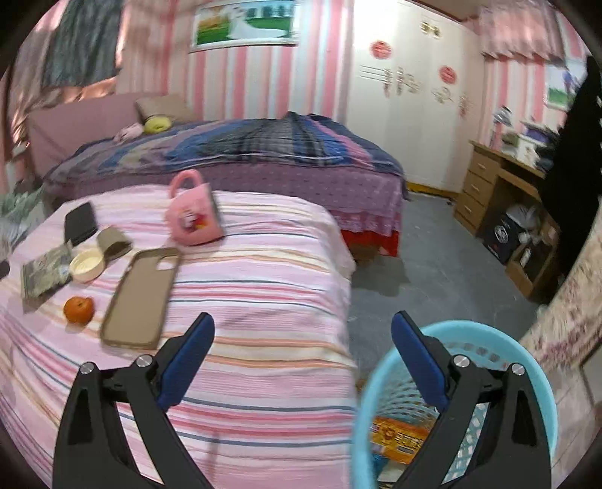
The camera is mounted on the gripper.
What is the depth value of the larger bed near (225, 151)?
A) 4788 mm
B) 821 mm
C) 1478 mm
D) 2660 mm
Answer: B
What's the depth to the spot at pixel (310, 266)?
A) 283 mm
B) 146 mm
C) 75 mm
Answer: A
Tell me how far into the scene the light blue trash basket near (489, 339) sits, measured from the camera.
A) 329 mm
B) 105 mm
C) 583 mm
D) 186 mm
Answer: D
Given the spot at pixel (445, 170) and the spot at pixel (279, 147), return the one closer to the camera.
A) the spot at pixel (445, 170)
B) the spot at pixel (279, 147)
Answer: B
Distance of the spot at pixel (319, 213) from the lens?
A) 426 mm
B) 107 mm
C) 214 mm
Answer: A
